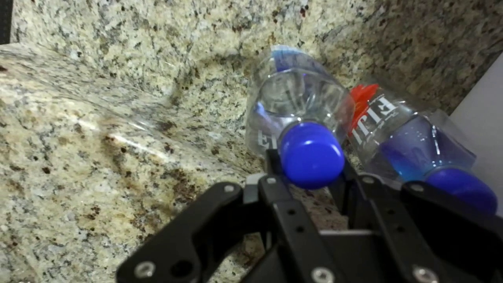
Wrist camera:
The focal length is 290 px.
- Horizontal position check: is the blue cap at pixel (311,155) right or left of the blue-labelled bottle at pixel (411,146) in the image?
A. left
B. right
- A. left
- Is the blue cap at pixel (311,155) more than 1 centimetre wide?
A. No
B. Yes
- B. Yes
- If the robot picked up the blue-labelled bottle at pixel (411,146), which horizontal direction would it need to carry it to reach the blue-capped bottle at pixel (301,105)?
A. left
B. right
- A. left
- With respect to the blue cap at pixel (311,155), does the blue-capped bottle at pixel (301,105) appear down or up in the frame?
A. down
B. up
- B. up
